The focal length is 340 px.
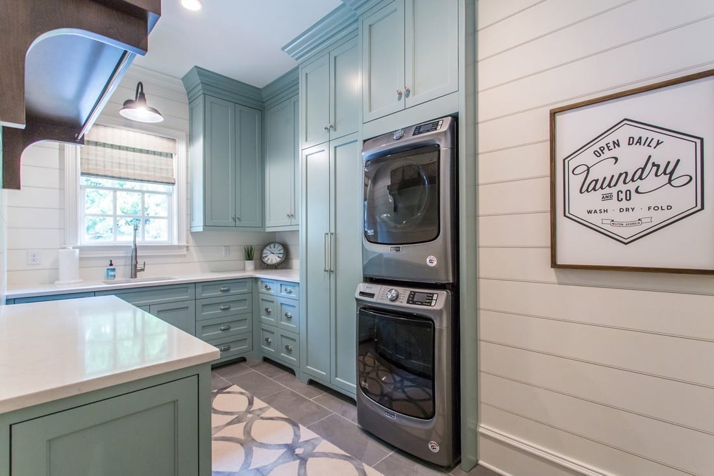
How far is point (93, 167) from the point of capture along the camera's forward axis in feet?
10.0

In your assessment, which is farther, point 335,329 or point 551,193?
point 335,329

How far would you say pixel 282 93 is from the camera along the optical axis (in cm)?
357

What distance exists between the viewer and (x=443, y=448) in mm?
1735

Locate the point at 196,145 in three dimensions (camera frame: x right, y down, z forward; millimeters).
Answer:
(-1684, -973, 3523)

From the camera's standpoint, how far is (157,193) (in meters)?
3.50

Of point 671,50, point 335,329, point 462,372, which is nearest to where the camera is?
point 671,50

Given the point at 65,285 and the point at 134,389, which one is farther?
the point at 65,285

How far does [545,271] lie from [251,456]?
6.18 ft

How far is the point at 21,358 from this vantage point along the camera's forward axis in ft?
2.68

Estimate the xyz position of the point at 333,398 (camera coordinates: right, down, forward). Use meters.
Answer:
(-0.18, 1.25, 2.61)

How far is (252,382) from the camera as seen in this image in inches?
115

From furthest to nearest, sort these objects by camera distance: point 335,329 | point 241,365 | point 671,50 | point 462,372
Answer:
point 241,365 > point 335,329 > point 462,372 > point 671,50

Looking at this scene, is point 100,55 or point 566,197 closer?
point 100,55

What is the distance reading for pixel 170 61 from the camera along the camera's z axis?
315cm

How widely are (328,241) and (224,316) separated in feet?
4.86

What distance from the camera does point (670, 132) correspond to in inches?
51.0

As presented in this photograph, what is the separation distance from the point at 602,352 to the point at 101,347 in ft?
6.08

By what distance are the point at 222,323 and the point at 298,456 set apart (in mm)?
1724

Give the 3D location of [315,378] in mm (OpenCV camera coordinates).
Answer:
(-339, 1159, 2768)

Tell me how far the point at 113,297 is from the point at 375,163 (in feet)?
5.31

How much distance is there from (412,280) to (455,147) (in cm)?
76

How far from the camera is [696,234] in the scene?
4.09 feet
